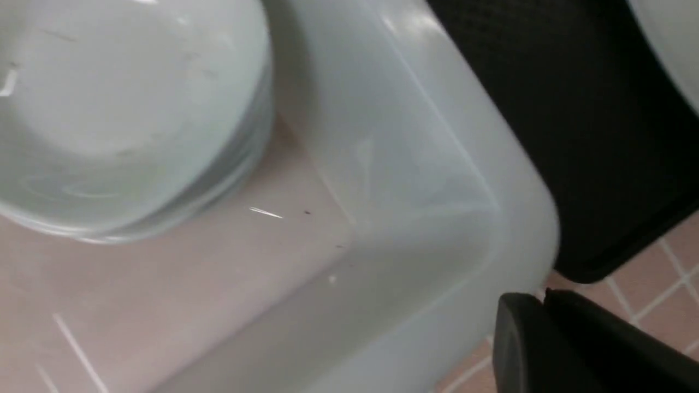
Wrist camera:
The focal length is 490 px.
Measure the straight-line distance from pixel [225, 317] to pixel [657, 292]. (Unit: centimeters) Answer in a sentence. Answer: distance from pixel [225, 317] to pixel [657, 292] is roughly 28.0 cm
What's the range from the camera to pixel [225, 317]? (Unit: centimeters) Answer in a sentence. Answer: The distance from the camera to pixel [225, 317] is 28.0 cm.
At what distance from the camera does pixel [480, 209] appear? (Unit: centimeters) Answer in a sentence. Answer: Seen from the camera, pixel [480, 209] lies at a depth of 16.9 cm.
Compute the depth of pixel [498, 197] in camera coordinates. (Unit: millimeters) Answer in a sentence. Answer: Seen from the camera, pixel [498, 197] lies at a depth of 162 mm.
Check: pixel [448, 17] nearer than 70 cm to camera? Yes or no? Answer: yes
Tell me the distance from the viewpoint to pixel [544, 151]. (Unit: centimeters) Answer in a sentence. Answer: The distance from the camera to pixel [544, 151] is 32.6 cm.
